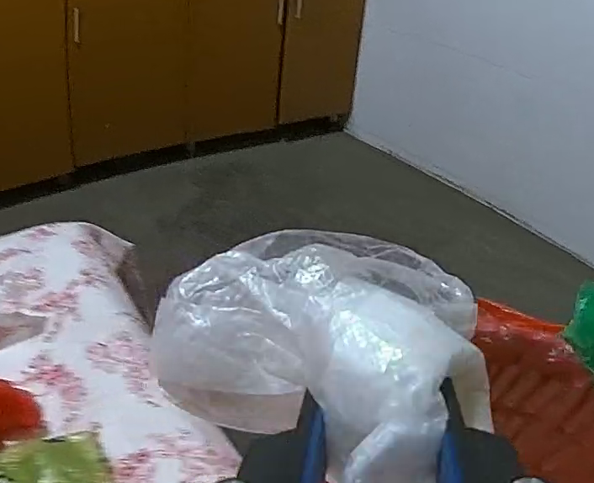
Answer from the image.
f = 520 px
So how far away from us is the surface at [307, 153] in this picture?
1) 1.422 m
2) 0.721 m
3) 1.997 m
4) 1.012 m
3
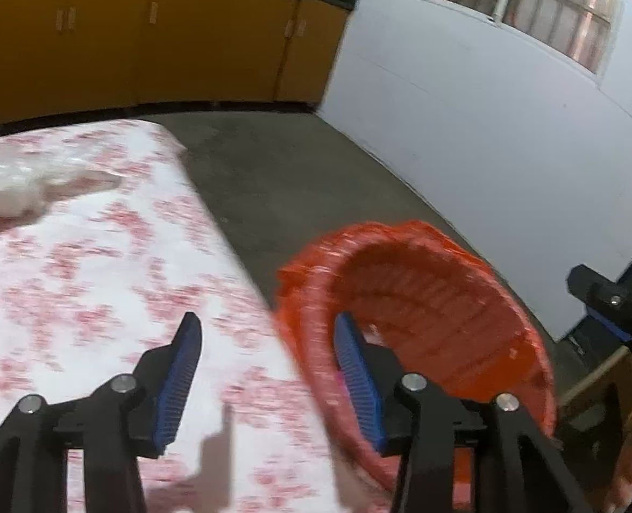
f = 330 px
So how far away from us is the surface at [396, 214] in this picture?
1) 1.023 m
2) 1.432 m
2
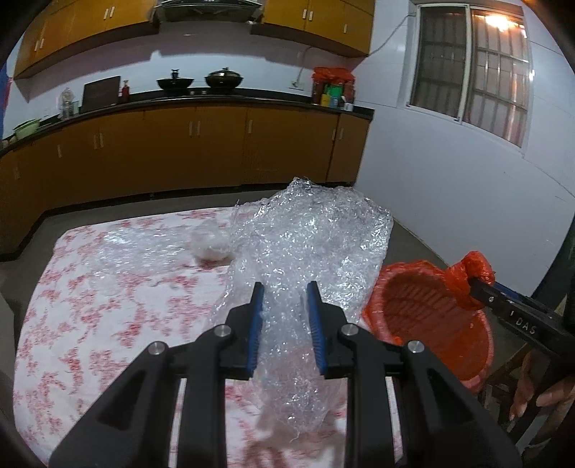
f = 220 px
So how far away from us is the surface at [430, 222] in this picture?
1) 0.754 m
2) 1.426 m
2
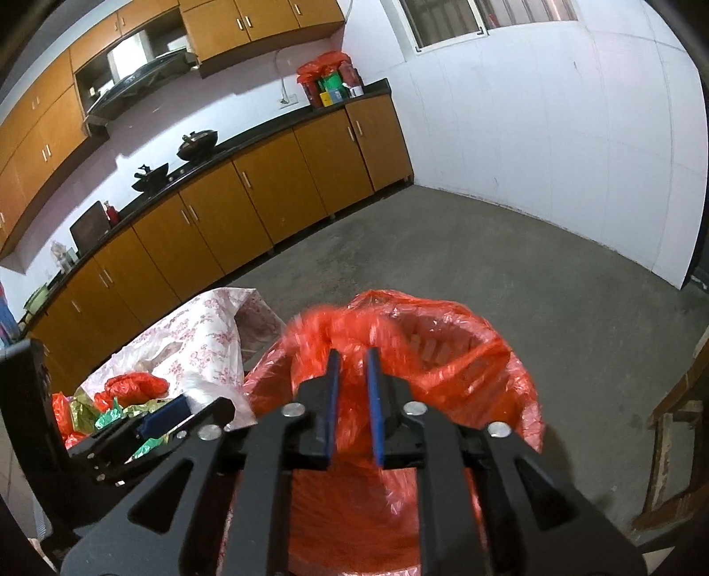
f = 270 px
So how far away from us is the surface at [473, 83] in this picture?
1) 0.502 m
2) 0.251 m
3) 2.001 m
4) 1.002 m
4
